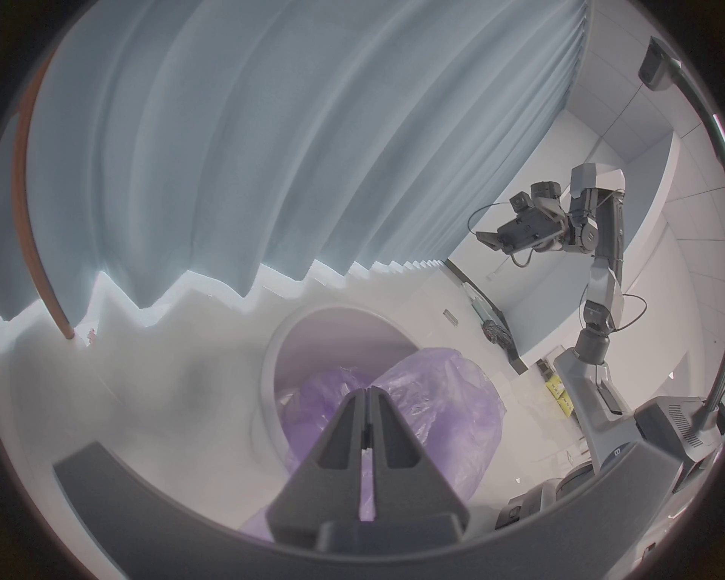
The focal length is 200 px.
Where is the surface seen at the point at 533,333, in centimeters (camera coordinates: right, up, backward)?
(139.2, -34.9, -125.6)

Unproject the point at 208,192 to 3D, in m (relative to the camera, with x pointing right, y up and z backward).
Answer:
(-0.252, 0.161, -0.246)

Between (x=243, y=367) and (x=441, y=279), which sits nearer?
(x=243, y=367)

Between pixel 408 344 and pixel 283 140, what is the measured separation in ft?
1.123

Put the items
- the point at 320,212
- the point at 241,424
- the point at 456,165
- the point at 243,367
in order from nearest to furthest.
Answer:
the point at 241,424 → the point at 243,367 → the point at 320,212 → the point at 456,165

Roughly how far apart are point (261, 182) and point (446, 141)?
65.9 centimetres

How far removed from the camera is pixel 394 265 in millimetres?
1190

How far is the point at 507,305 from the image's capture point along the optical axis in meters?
2.001

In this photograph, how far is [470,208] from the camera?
1321 mm

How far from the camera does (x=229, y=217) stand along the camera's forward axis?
279mm

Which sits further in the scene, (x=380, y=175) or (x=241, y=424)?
(x=380, y=175)

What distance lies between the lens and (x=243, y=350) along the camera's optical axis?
35.5 cm

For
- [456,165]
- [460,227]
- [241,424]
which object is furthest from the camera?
[460,227]

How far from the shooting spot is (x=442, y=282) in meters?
1.598

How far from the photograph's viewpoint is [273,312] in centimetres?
47.0

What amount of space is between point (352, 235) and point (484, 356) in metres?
1.074

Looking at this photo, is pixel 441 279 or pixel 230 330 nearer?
pixel 230 330

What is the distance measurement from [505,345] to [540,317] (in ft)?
1.363

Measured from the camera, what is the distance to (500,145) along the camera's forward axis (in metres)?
0.795

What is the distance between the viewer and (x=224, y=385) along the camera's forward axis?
282 millimetres

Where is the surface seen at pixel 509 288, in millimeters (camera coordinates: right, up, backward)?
(1714, 24, -1961)

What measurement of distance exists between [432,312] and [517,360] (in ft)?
3.055

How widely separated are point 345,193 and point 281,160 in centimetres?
18.3
